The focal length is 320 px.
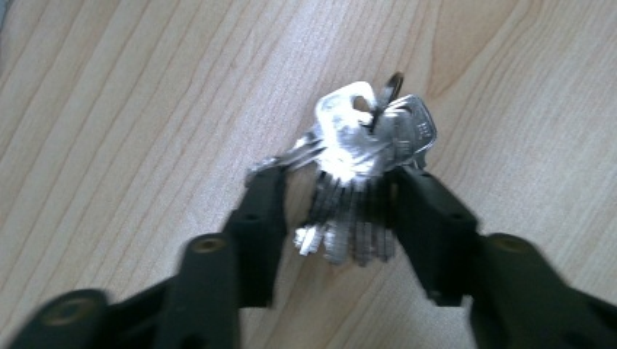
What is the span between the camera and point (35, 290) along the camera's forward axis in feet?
0.368

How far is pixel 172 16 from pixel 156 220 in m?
0.071

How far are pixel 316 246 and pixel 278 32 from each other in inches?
2.90

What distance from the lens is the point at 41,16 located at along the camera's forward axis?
108mm

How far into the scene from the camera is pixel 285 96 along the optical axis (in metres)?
0.109

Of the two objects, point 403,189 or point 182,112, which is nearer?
point 403,189

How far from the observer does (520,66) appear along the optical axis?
0.108m

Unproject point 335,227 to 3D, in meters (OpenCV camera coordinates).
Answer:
(0.008, 0.015, 0.092)

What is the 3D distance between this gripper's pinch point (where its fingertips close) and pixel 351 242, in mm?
23

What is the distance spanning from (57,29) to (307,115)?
0.091 metres

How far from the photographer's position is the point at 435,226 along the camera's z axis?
7.0 centimetres

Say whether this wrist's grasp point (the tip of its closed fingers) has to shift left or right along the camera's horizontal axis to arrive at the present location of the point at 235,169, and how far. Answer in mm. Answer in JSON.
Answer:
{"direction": "left", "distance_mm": 35}

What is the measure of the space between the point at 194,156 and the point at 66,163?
4.6 centimetres

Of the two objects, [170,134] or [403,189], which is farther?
[170,134]

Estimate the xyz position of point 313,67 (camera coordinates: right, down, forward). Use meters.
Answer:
(0.002, -0.037, 0.108)

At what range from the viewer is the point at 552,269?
0.201ft

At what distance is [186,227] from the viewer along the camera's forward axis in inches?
4.37

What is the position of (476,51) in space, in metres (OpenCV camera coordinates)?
(0.058, -0.042, 0.108)

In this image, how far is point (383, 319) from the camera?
11.2 centimetres

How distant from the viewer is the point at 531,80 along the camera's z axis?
0.354 feet

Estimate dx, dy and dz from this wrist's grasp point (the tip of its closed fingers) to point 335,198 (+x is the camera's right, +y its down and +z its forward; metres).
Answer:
(-0.002, -0.001, -0.022)

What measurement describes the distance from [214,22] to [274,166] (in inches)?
2.12

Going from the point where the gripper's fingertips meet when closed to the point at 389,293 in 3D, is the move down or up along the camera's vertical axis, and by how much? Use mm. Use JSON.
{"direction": "down", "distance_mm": 34}

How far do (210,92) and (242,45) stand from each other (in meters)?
0.019
